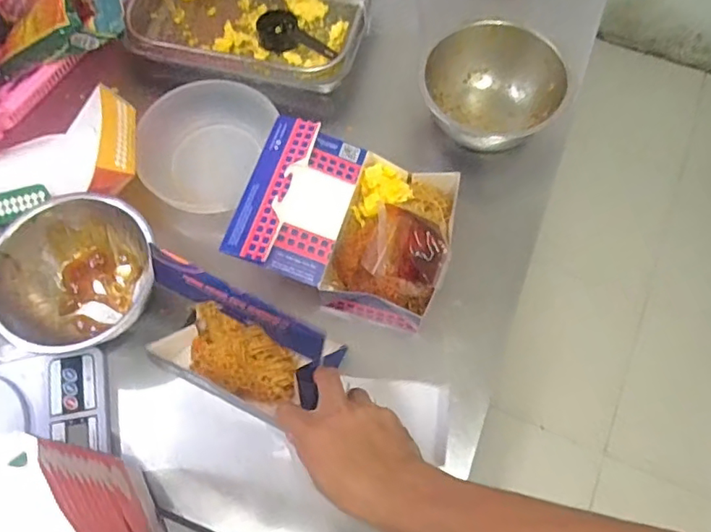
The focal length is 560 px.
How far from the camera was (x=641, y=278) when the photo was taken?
1.425 meters

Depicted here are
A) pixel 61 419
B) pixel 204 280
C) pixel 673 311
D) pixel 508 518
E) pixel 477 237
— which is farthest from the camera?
pixel 673 311

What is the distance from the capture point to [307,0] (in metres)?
0.759

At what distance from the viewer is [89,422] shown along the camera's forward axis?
0.560 m

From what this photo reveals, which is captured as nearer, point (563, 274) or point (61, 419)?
point (61, 419)

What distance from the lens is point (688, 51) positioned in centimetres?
161.2

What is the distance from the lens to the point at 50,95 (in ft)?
2.358

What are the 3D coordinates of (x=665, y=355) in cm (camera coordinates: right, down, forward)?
(76.8, 22.3, 141.1)

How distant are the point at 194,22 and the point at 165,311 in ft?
1.331

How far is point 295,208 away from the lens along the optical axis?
586 millimetres

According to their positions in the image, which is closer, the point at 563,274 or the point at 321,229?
the point at 321,229

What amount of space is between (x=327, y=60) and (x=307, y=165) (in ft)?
0.596

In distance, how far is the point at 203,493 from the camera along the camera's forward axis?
2.276 ft

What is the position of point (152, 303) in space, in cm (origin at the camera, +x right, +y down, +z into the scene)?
(-23.0, 4.3, 63.3)

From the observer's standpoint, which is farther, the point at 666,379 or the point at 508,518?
the point at 666,379

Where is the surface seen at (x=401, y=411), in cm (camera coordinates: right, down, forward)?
(4.7, 14.7, 56.8)

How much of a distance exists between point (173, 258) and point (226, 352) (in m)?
0.141

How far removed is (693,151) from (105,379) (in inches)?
64.23

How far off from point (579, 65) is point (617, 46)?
112.4 centimetres

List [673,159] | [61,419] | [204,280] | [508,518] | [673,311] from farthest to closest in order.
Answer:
1. [673,159]
2. [673,311]
3. [61,419]
4. [204,280]
5. [508,518]

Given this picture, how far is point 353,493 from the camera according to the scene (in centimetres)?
44.6

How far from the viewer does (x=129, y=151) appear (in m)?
0.615

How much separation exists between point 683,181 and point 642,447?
714mm
